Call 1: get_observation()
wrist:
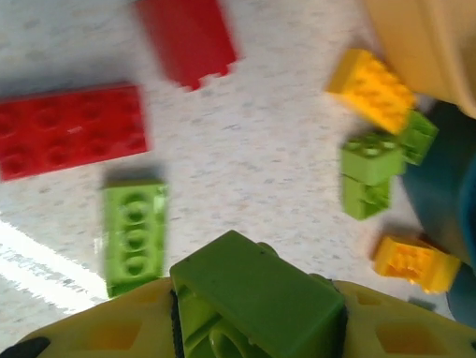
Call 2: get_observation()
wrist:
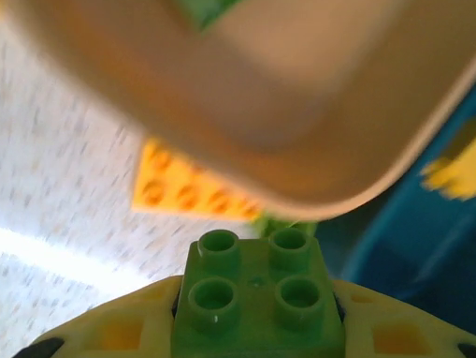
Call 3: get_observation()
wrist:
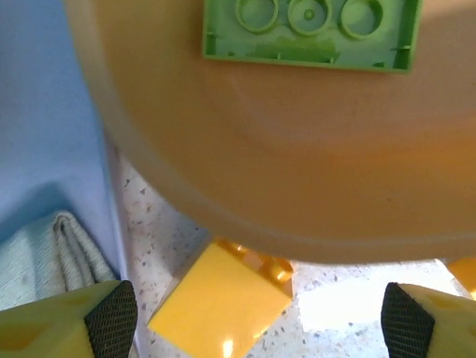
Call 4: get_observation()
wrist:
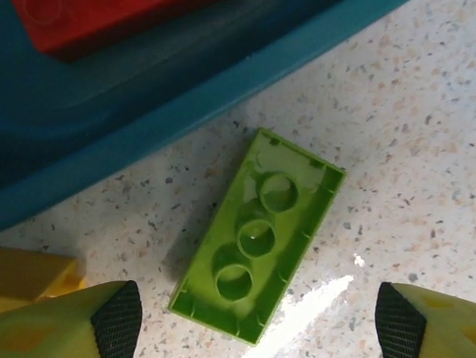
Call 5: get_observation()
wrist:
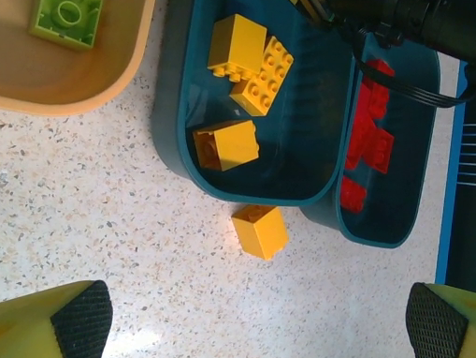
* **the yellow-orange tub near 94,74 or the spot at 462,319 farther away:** yellow-orange tub near 94,74
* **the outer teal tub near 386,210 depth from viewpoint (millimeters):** 422
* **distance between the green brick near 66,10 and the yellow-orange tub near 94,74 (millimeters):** 41
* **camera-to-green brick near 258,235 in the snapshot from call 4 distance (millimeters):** 118
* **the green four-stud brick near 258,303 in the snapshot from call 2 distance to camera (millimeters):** 71
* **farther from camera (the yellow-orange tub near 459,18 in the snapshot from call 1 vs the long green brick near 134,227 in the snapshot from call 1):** yellow-orange tub
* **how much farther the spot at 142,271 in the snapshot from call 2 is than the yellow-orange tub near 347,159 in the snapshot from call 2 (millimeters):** 35
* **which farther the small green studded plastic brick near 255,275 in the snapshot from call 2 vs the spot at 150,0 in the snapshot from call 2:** spot at 150,0 in the snapshot from call 2
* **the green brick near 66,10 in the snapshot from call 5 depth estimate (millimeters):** 217
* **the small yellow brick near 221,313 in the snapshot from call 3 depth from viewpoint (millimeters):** 117
